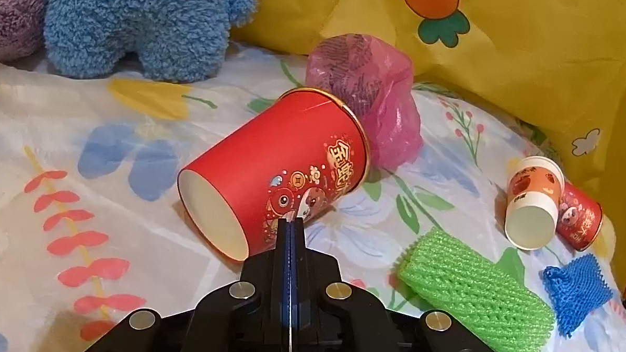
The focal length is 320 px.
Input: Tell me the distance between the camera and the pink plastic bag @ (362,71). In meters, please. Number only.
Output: 0.205
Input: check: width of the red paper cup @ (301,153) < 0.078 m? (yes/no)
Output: yes
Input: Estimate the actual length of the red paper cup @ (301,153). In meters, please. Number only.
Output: 0.097
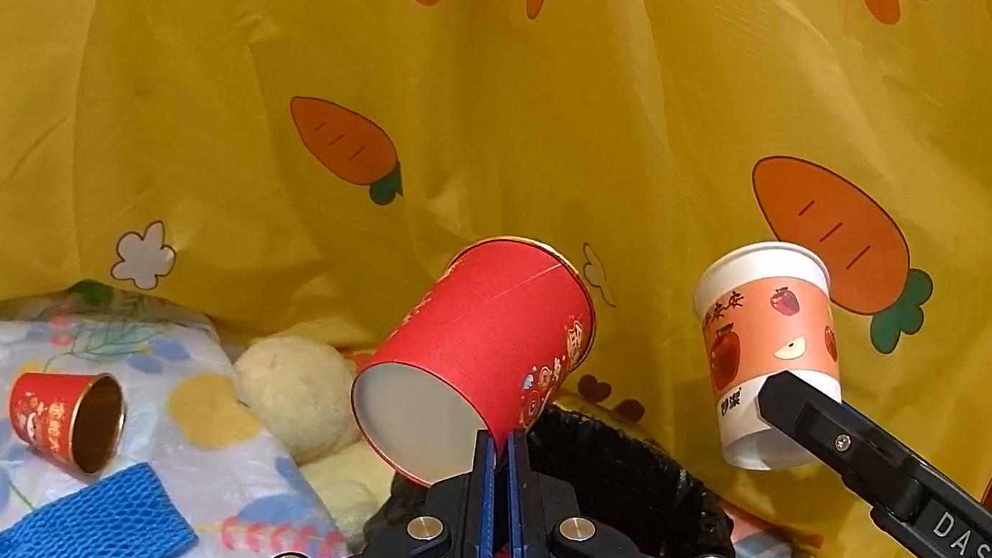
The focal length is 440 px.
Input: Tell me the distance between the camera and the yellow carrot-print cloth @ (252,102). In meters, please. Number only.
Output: 0.345
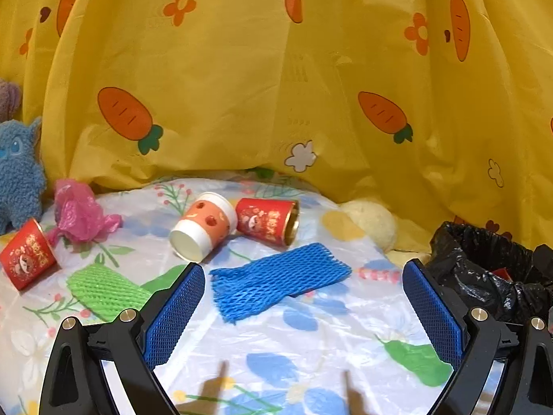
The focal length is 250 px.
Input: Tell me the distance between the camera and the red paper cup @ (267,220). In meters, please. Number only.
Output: 0.328
